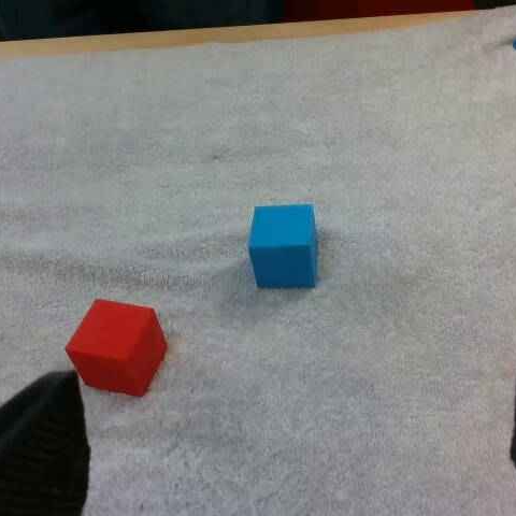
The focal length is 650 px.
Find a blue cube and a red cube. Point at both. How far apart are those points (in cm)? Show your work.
Blue cube: at (282, 247), depth ≈ 40.9 cm
Red cube: at (117, 346), depth ≈ 37.2 cm
Gap in the image plane ≈ 11.0 cm
Depth gap = 40.9 - 37.2 = 3.7 cm
Distance = sqrt(gap in the image plane^2 + depth gap^2) = sqrt(11.0^2 + 3.7^2) = 11.6 cm
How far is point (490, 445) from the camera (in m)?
0.342
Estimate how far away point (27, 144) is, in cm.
59.9
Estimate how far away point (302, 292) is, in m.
0.431
